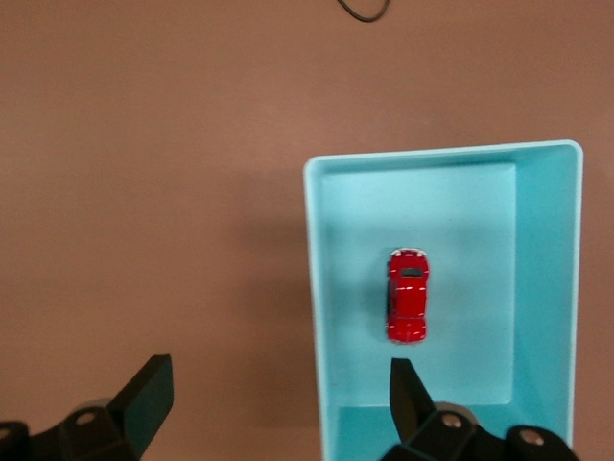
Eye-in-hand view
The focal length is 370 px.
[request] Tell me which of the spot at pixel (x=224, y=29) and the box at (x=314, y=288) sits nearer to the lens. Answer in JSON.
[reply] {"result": "box at (x=314, y=288)"}
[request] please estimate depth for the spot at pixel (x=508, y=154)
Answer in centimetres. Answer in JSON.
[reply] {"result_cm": 35.5}
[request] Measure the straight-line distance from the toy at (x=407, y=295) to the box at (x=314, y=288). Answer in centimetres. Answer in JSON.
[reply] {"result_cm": 11.6}
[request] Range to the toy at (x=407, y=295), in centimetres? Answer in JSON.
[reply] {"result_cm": 40.3}
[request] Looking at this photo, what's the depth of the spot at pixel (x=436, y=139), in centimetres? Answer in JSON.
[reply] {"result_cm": 41.7}
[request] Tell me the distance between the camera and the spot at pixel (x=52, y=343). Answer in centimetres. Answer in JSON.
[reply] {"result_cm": 48.9}
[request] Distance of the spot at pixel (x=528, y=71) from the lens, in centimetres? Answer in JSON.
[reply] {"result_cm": 39.9}
